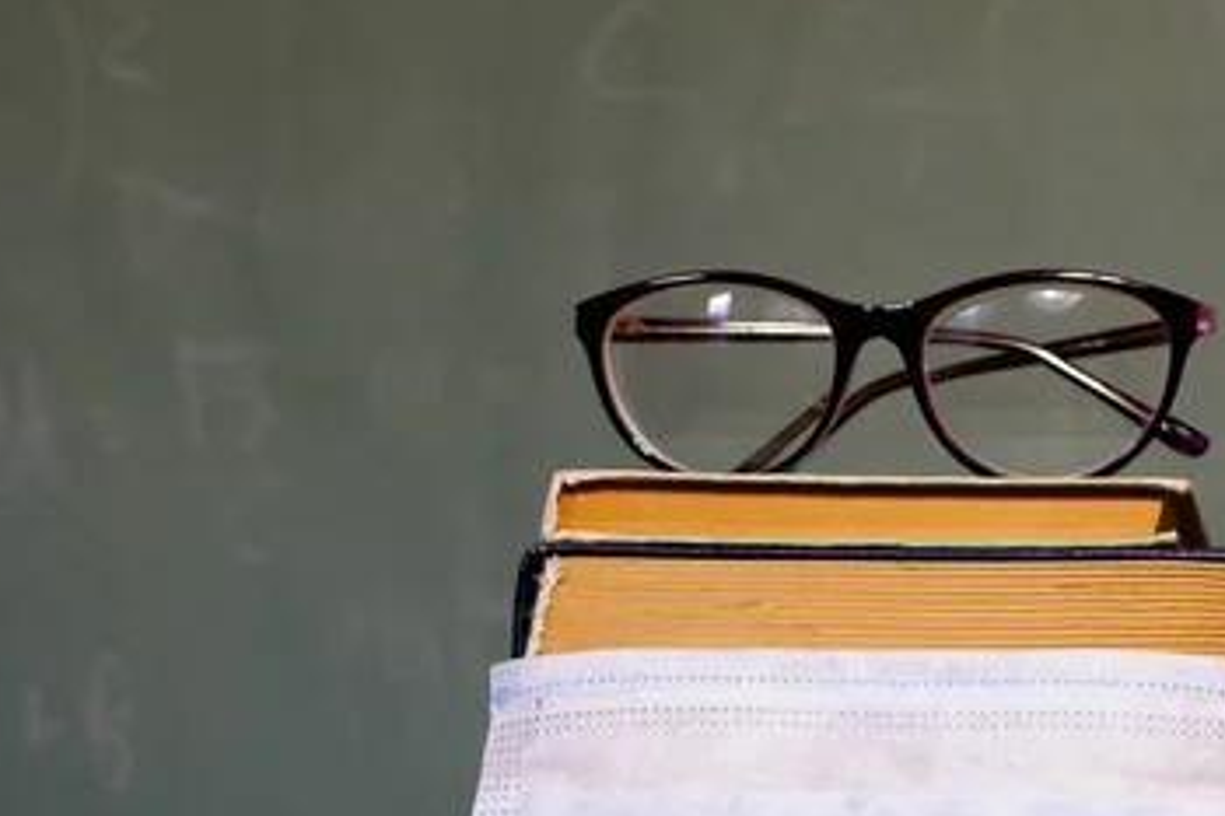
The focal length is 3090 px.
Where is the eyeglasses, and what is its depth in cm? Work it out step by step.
Position in the image: (946, 341)
Endpoints: (589, 362), (1184, 369)
Span in pixels = √((1184 - 589)² + (369 - 362)²) = 595 px
Real span ≈ 14.5 cm
Depth = focal length · real span / span in pixels = 3090 · 14.5 / 595 = 75.3 cm
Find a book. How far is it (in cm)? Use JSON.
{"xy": [894, 597], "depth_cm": 62.6}
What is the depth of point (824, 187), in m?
0.92
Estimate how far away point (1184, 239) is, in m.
0.91
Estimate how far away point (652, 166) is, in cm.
91.7
